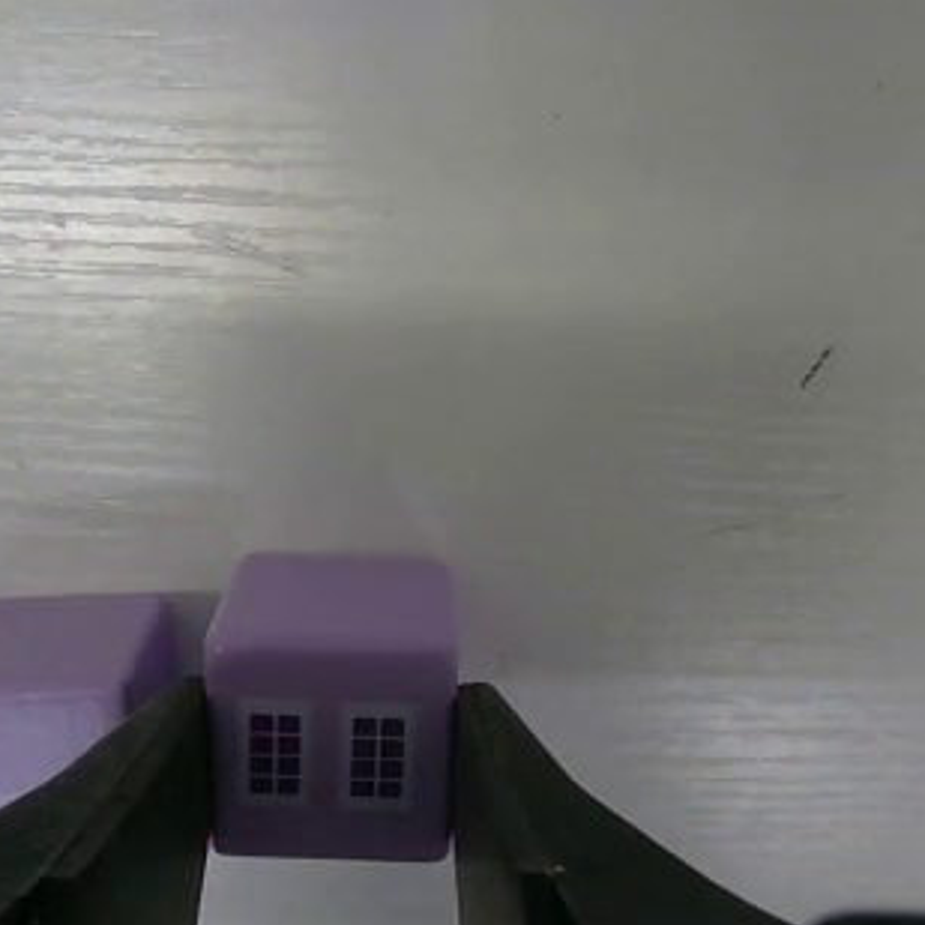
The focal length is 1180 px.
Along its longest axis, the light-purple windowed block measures 41 mm.
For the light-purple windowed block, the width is 28 mm.
